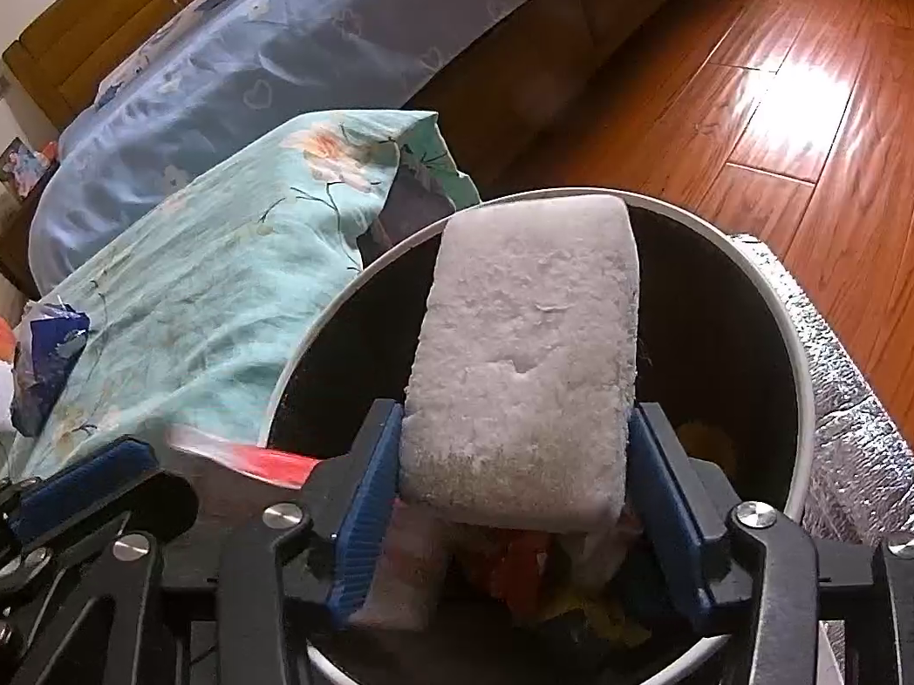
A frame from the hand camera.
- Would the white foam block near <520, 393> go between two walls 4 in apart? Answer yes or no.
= yes
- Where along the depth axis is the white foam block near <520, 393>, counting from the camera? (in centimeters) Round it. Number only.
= 11
